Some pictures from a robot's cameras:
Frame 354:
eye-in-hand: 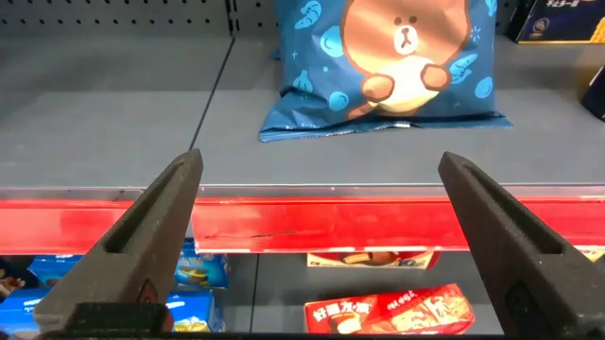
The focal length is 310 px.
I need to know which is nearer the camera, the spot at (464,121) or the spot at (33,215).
the spot at (33,215)
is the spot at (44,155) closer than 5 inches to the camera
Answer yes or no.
no
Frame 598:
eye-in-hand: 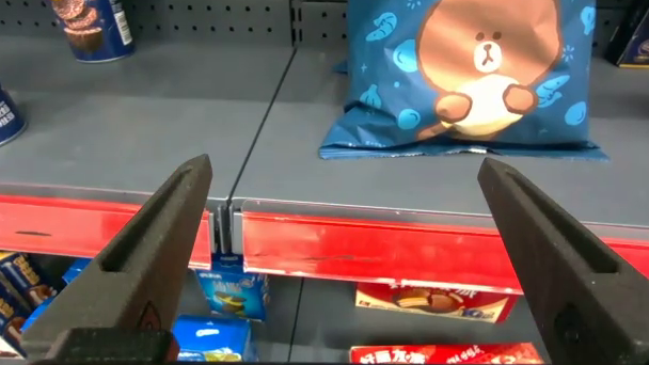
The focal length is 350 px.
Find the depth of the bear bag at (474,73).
approximately 8.9 inches
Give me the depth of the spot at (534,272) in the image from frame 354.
approximately 2.8 inches
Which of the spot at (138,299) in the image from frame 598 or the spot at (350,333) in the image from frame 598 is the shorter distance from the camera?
the spot at (138,299) in the image from frame 598
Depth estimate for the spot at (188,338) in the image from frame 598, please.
approximately 17.4 inches
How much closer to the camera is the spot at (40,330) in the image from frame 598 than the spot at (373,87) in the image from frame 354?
6.6 inches
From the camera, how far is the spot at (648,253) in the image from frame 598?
approximately 8.0 inches
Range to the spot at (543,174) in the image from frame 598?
approximately 9.7 inches
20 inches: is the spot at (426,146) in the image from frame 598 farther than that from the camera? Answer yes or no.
no
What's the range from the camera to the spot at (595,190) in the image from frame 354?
approximately 8.4 inches
